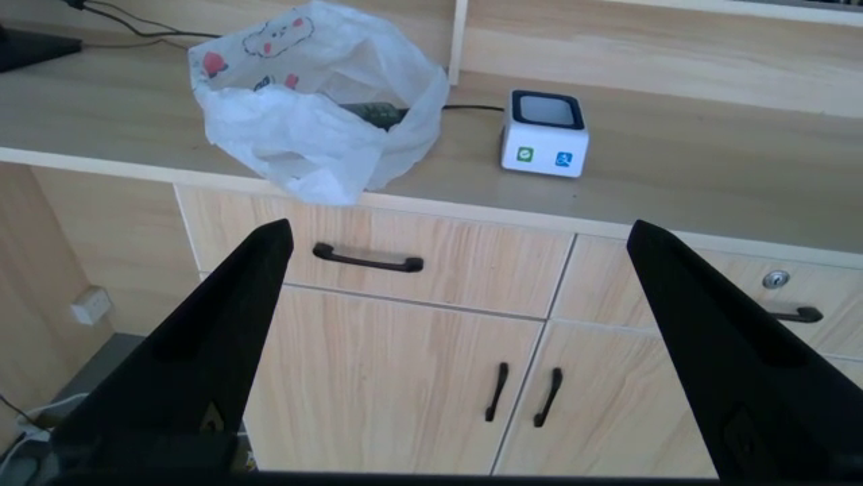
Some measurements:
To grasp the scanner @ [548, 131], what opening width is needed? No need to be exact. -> It measures about 0.09 metres.
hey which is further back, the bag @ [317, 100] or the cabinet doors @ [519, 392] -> The cabinet doors, by depth.
